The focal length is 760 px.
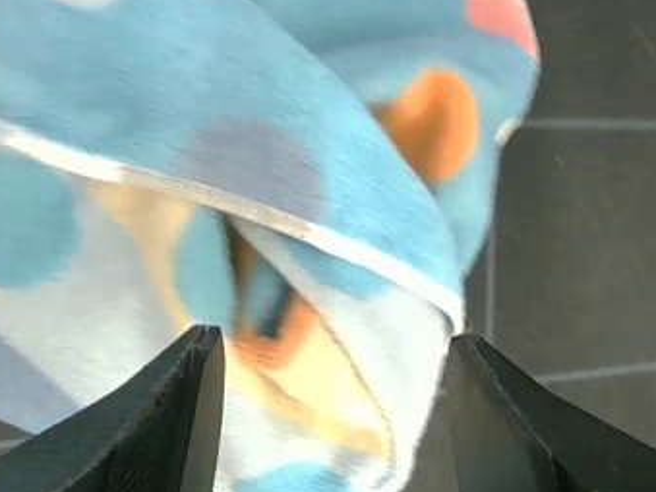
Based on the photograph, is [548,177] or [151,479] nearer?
[151,479]

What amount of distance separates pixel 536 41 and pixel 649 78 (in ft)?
0.19

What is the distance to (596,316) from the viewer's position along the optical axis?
0.33 meters

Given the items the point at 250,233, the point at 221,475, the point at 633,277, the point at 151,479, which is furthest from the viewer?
the point at 633,277

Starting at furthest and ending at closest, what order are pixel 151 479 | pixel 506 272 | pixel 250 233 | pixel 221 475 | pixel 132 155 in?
pixel 506 272
pixel 221 475
pixel 250 233
pixel 132 155
pixel 151 479

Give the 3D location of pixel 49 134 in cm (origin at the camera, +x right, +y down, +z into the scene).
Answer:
(-7.2, -2.9, 20.0)

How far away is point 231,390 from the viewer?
23.4cm

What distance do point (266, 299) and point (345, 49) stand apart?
88 mm

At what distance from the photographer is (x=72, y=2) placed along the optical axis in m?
0.21

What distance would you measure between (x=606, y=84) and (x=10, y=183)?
0.23 meters

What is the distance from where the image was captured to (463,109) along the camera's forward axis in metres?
0.25

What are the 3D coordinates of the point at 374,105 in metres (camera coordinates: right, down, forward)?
(0.015, -0.045, 0.246)

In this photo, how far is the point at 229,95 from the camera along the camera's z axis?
0.713 feet

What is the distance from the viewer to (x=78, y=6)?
21.4 centimetres

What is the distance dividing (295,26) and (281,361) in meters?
0.12

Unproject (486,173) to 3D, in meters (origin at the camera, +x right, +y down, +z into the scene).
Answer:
(0.057, -0.026, 0.270)

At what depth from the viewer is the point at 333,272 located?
23.3 cm

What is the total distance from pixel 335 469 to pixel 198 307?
0.250 feet

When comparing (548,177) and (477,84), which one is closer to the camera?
(477,84)

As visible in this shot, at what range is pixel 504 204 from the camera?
308mm

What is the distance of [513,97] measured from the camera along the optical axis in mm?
274

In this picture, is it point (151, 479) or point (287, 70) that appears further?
point (287, 70)

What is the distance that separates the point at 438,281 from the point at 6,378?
145mm
